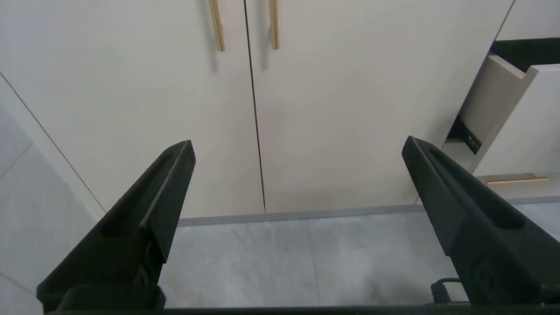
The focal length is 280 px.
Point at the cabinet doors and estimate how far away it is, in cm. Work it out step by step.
Location: (175, 104)
Edge pixels: (29, 108), (253, 108)
Apparent span = 253 - 29 = 224 px
True span ≈ 37.6 cm
Depth = focal length * true span / apparent span = 280 * 37.6 / 224 = 47.0 cm
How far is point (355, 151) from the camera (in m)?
0.605
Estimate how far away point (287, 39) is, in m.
0.429
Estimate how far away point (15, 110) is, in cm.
47.6
